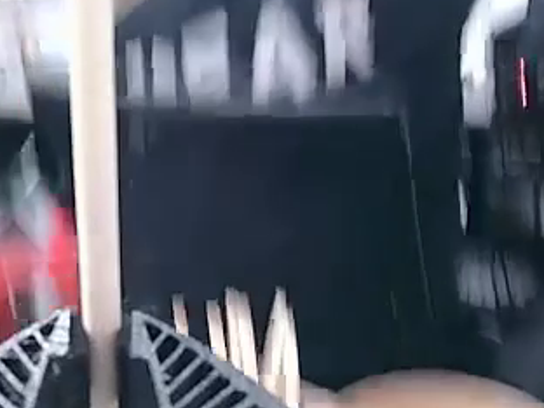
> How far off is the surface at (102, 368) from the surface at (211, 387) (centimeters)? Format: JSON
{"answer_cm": 3}
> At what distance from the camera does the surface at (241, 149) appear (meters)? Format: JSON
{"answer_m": 0.67}
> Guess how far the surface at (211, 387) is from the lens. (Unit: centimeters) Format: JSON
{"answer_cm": 11}
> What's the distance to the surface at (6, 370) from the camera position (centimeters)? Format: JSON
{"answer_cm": 11}
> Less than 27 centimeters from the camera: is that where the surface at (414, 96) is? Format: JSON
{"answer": false}
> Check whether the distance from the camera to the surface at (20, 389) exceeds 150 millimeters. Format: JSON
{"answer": false}
